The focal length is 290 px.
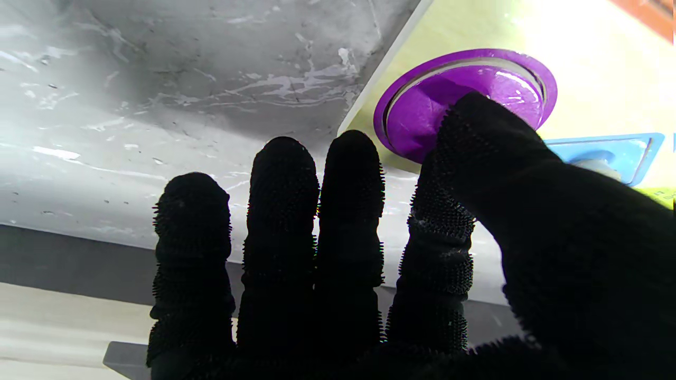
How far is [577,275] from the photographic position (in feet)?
0.156

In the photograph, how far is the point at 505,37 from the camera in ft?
0.207

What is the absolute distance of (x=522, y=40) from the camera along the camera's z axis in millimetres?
64

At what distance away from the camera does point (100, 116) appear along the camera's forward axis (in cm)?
11.0

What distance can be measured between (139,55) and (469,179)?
97mm

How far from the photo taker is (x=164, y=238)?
0.327ft

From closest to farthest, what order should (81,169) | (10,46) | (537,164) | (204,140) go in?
1. (537,164)
2. (10,46)
3. (204,140)
4. (81,169)

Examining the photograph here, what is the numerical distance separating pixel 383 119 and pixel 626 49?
0.190 ft

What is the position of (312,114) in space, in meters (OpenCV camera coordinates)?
(-0.007, -0.027, 0.099)

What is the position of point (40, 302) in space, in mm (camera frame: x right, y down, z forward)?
(-295, 110, 286)

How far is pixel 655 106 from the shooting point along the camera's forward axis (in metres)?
0.076

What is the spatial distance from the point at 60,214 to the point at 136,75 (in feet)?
0.771

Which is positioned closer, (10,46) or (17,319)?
(10,46)

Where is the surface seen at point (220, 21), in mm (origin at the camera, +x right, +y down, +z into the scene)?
(-28, -42, 70)

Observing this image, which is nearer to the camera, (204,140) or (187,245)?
(187,245)

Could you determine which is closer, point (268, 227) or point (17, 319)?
point (268, 227)

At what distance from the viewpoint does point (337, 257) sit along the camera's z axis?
3.99 inches

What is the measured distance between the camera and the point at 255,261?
9.8 cm

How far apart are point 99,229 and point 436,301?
1.028 feet

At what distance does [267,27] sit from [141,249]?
0.351 meters

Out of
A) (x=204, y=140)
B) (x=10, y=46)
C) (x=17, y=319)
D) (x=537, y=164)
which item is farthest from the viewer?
(x=17, y=319)

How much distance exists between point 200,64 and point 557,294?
0.330ft

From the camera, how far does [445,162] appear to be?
7.9 centimetres
